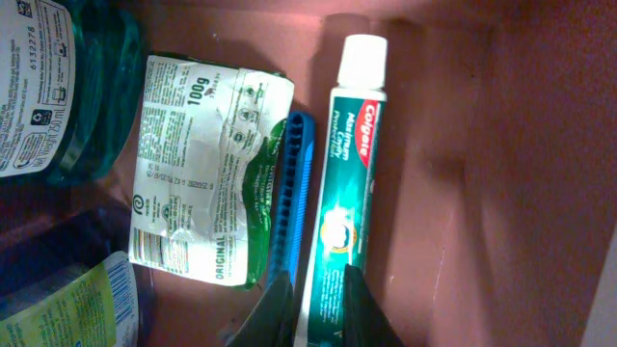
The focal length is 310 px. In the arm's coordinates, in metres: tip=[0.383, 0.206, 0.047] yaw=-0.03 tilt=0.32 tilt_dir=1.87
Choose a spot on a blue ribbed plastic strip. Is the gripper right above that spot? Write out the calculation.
Blue ribbed plastic strip: at (296, 183)
Spot straight below the gripper: (313, 250)
Gap right in the image ≈ -0.009 m
Gap up in the image ≈ 0.024 m
Image right, in the arm's axes = (cos(yaw), sin(yaw)) = (cos(-0.03), sin(-0.03)) = (1.000, -0.030)
Image up, in the arm's axes = (-sin(yaw), cos(yaw)) = (0.030, 1.000)
Move = gap right × image right + gap up × image up = -0.009 × (1.000, -0.030) + 0.024 × (0.030, 1.000) = (-0.008, 0.024) m
New position = tip + move = (0.383, 0.206) + (-0.008, 0.024) = (0.375, 0.230) m
Distance to move = √((-0.008)² + 0.024²) = 0.025 m
Lined up (within 0.02 m)? 0.025 ≥ 0.02, so no
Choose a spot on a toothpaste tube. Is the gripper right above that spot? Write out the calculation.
Toothpaste tube: at (339, 193)
Spot straight below the gripper: (313, 250)
Gap right in the image ≈ 0.010 m
Gap up in the image ≈ 0.023 m
Image right, in the arm's axes = (cos(yaw), sin(yaw)) = (cos(-0.03), sin(-0.03)) = (1.000, -0.030)
Image up, in the arm's axes = (-sin(yaw), cos(yaw)) = (0.030, 1.000)
Move = gap right × image right + gap up × image up = 0.010 × (1.000, -0.030) + 0.023 × (0.030, 1.000) = (0.011, 0.023) m
New position = tip + move = (0.383, 0.206) + (0.011, 0.023) = (0.394, 0.229) m
Distance to move = √(0.011² + 0.023²) = 0.025 m
Lined up (within 0.02 m)? 0.025 ≥ 0.02, so no
